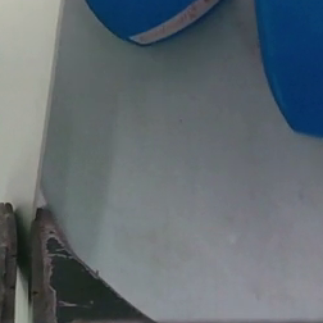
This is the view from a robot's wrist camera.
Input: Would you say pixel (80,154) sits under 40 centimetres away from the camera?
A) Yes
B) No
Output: A) Yes
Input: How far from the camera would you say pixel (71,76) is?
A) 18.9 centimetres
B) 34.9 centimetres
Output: A) 18.9 centimetres
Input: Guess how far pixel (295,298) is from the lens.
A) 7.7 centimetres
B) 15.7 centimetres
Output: B) 15.7 centimetres
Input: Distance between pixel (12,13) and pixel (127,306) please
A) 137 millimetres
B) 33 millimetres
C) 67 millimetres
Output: A) 137 millimetres
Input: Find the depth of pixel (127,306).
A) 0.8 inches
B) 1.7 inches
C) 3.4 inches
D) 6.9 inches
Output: C) 3.4 inches
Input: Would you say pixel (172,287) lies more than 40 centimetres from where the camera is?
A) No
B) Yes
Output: A) No
